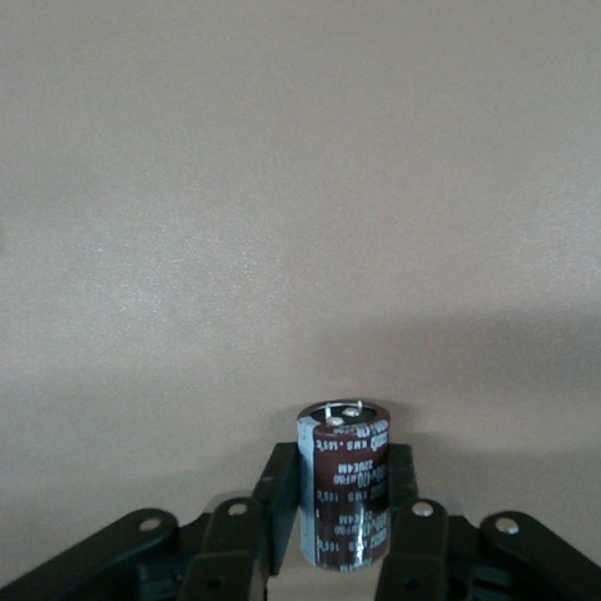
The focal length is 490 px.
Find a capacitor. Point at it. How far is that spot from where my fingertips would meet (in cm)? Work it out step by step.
Where the fingertips would meet: at (341, 489), depth ≈ 16.4 cm
Capacitor: at (343, 457), depth ≈ 14.5 cm
Forward = object depth - fingertip depth = 14.5 - 16.4 = -1.9 cm
Right of the fingertips ≈ 0.2 cm
Down from the fingertips ≈ -1.7 cm
Total distance = √(forward² + right² + down²) = √((-1.9)² + 0.2² + (-1.7)²) = 2.6 cm
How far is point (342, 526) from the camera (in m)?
0.147
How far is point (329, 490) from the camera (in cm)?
14.6
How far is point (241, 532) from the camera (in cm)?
10.8
